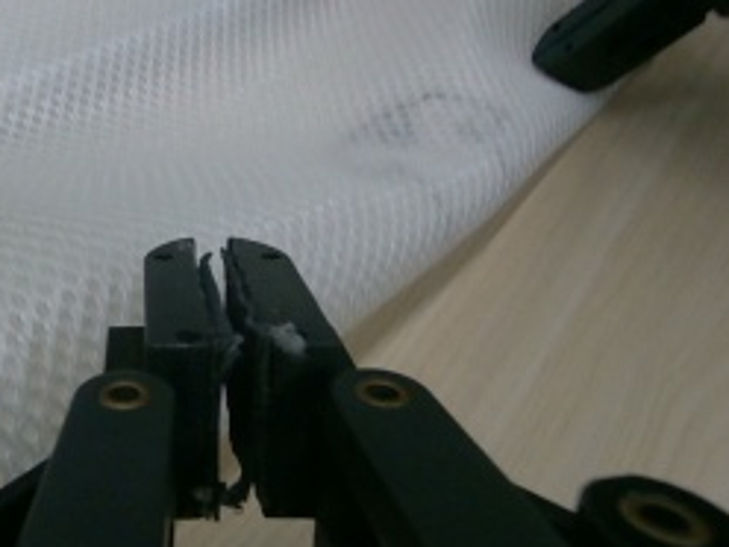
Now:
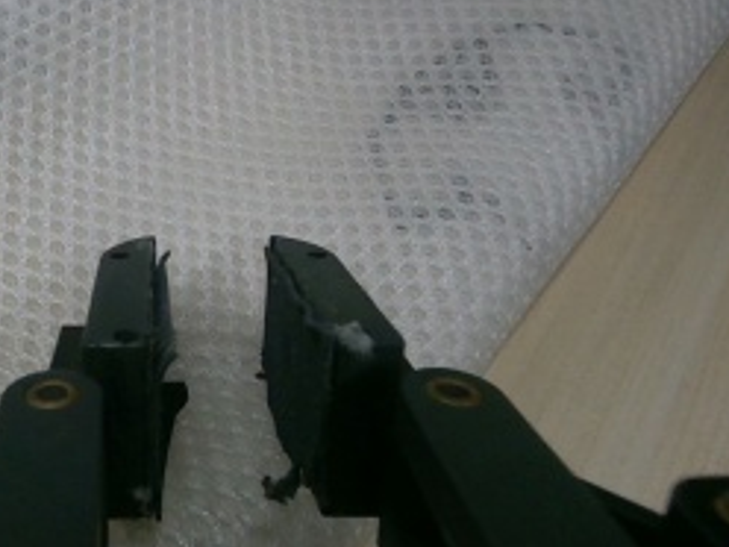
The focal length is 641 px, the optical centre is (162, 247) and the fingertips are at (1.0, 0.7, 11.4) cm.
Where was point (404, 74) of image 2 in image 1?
[354, 123]
